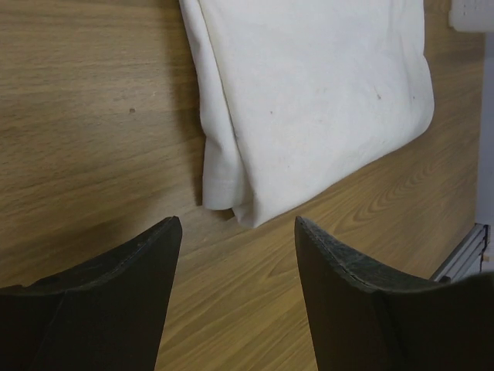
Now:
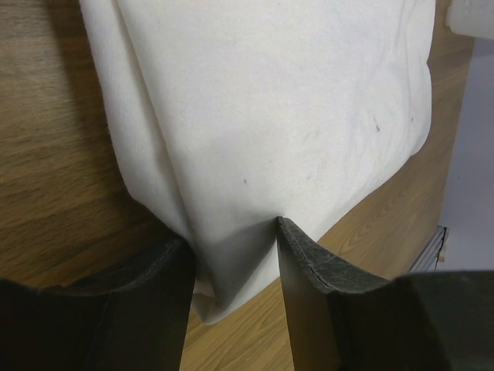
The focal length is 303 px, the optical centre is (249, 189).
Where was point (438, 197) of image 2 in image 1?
[470, 189]
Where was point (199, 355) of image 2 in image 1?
[258, 252]
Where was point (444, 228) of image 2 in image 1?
[485, 226]
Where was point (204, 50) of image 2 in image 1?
[262, 16]
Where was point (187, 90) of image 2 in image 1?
[254, 37]
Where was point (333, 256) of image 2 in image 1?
on the gripper
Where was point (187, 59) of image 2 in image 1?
[253, 20]
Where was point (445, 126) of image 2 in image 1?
[466, 117]
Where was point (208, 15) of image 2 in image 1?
out of view
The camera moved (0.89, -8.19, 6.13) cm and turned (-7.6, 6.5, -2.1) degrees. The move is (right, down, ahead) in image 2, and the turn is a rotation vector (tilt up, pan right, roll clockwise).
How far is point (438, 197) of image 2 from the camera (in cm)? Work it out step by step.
In image 1: (470, 189)
Lens distortion: small
Corrected for the turn = (470, 189) rotated by (7.6, -6.5, 2.1) degrees = (423, 157)
Disparity in y = 157 − 197 = -40 px
Pixels from centre = 157 − 189 = -32 px
Depth = (focal length × move down − pixels from centre × move ahead) / disparity = (303 × (-8.19) − (-32) × 6.13) / (-40) = (-2481.57 − (-196.16)) / (-40) = -2285.41 / (-40) = 57.1 cm
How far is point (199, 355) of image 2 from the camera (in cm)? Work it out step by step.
In image 1: (258, 252)
Lens distortion: small
Corrected for the turn = (258, 252) rotated by (7.6, -6.5, 2.1) degrees = (222, 211)
Disparity in y = 211 − 355 = -144 px
Pixels from centre = 211 − 189 = 22 px
Depth = (focal length × move down − pixels from centre × move ahead) / disparity = (303 × (-8.19) − 22 × 6.13) / (-144) = (-2481.57 − 134.86) / (-144) = -2616.43 / (-144) = 18.2 cm
